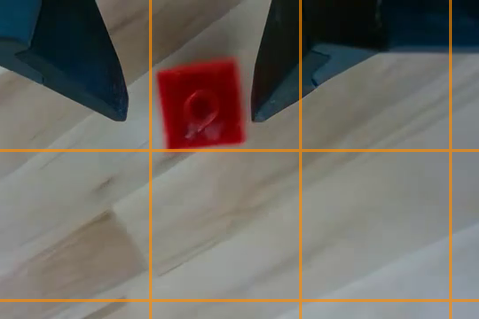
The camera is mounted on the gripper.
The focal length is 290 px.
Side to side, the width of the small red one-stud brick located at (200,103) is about 0.033 m.
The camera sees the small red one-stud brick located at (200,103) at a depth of 0.115 m.
